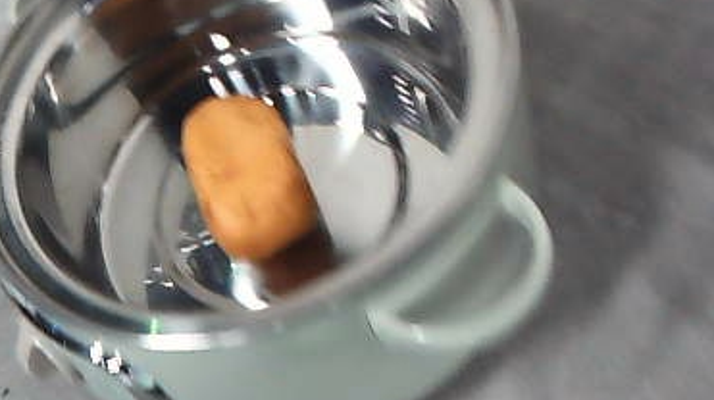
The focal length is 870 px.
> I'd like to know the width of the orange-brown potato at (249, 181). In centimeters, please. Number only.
4.7
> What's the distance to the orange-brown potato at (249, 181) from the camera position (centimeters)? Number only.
38.2
